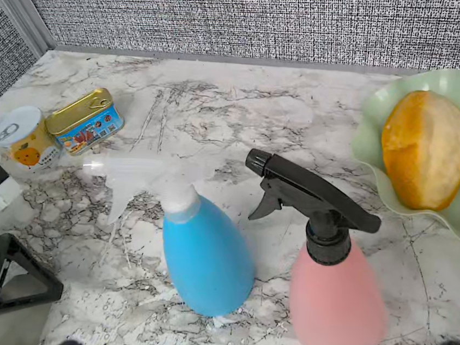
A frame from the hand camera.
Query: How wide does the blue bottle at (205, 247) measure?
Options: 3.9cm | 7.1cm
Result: 7.1cm
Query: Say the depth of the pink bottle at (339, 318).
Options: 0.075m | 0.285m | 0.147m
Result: 0.285m
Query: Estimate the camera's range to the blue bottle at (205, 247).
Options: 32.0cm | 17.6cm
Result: 32.0cm
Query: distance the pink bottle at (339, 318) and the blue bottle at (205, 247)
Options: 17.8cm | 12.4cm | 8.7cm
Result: 12.4cm
